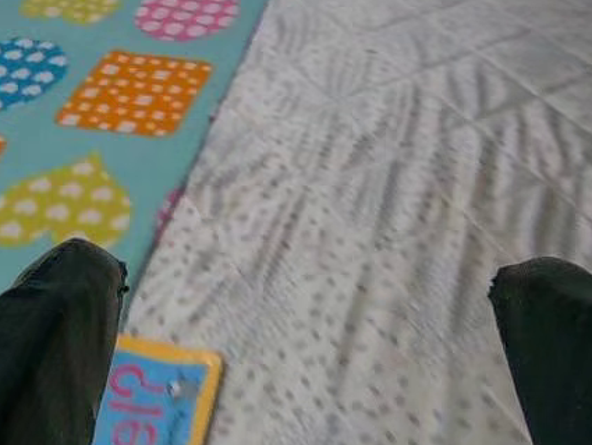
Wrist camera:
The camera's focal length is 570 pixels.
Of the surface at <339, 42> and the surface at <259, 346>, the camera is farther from the surface at <339, 42>.
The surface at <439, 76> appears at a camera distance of 63.8 cm.
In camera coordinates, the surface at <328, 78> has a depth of 63.1 cm.
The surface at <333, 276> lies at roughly 45.4 cm from the camera.
